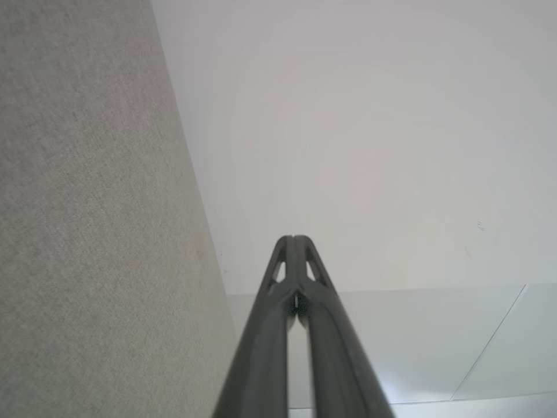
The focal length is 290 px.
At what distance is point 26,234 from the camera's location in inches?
6.19

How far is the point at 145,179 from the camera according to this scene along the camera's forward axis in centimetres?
26.9

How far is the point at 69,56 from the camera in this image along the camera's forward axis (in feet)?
0.607

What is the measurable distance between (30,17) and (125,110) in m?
0.090

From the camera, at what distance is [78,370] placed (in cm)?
19.0

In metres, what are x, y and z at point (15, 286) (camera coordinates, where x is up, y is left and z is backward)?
(-0.041, 0.139, -0.152)

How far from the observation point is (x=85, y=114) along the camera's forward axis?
0.198 metres

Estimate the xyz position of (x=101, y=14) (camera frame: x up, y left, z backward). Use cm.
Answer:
(15.1, 13.8, -21.5)

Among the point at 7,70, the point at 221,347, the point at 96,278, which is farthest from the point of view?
the point at 221,347

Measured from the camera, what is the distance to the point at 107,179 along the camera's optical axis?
0.218 meters

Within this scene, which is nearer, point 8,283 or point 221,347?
point 8,283

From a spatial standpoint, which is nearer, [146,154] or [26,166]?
[26,166]

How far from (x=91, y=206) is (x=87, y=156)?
0.035 meters

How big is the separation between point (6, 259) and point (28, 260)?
12 mm

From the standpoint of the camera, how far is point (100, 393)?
0.207m

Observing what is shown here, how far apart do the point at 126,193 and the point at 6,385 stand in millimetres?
142

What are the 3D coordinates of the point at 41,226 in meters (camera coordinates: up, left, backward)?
(-0.010, 0.137, -0.166)

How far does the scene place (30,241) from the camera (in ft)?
0.522

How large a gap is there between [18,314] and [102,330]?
0.067 m

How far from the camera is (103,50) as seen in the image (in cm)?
21.7

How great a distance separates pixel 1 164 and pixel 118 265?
10.9 centimetres

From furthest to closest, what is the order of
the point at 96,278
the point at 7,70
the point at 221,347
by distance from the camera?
the point at 221,347
the point at 96,278
the point at 7,70
